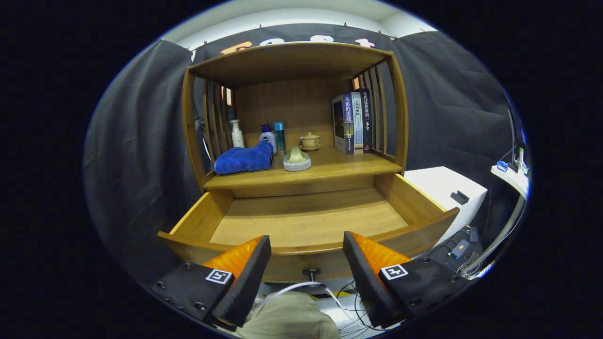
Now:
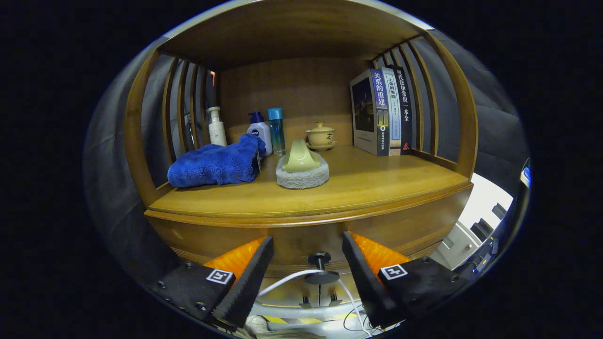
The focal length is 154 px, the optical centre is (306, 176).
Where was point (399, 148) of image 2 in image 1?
[362, 148]
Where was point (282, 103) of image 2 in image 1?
[283, 115]
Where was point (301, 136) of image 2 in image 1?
[297, 141]
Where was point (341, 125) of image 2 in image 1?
[325, 132]
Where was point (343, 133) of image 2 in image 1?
[326, 139]
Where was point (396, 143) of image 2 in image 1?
[359, 145]
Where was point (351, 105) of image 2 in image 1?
[332, 117]
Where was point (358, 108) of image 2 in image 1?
[337, 121]
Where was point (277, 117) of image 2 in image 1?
[280, 128]
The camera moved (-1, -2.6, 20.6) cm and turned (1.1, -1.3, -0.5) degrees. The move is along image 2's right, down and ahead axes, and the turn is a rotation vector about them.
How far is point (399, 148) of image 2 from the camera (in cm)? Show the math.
Match in image 1: (362, 148)
Lens distortion: too large to triangulate
Depth by eye ≈ 31.9 cm
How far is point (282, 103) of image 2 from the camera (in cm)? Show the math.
Match in image 1: (283, 115)
Lens distortion: too large to triangulate
Depth by eye ≈ 43.4 cm
